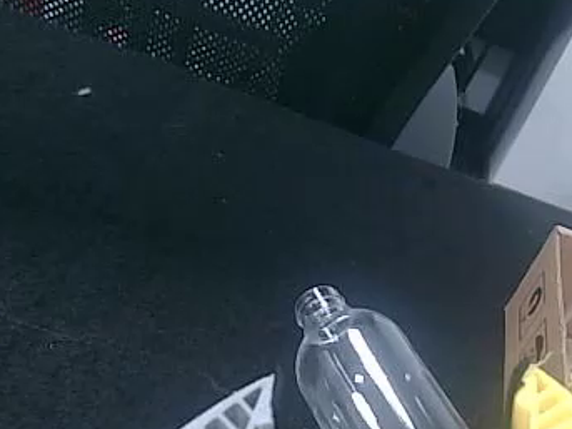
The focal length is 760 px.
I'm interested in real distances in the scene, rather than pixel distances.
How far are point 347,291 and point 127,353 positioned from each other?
103 millimetres

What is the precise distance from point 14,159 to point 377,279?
165 mm

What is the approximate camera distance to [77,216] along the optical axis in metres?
0.322

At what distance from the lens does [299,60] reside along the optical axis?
1.561 ft

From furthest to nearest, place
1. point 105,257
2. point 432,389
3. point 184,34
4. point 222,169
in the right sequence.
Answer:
point 184,34 → point 222,169 → point 105,257 → point 432,389

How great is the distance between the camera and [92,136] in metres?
0.371

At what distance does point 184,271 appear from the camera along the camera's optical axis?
31.4 centimetres

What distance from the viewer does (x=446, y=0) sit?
42.3cm

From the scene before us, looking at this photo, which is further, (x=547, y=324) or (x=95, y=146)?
(x=95, y=146)

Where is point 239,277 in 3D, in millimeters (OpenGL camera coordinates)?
(-19, -27, -319)

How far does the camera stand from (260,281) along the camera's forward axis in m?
0.321

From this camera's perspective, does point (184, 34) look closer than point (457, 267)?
No

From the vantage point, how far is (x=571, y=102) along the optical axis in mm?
1759

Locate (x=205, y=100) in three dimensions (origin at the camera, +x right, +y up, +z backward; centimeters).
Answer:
(-4.3, 6.1, -42.7)

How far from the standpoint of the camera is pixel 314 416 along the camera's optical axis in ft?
0.837

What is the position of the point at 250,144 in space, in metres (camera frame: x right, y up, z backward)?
(-0.018, 0.037, -0.406)

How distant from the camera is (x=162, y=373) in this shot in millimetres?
268

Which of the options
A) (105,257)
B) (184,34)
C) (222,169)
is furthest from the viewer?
(184,34)

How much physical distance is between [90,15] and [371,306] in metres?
0.276

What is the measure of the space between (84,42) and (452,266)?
0.236 meters

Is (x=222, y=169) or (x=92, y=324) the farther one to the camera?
(x=222, y=169)

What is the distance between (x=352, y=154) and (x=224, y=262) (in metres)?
0.133

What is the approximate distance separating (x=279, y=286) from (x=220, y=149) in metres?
0.100
